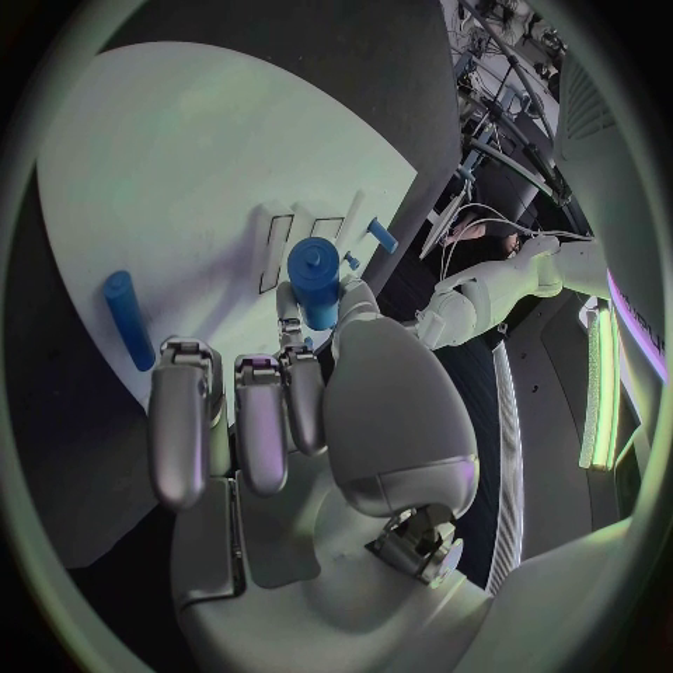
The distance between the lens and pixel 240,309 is 6 in.
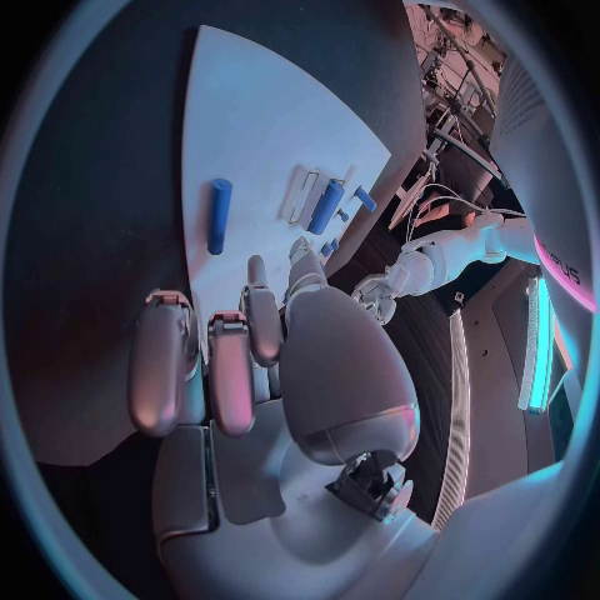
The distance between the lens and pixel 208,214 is 4 in.
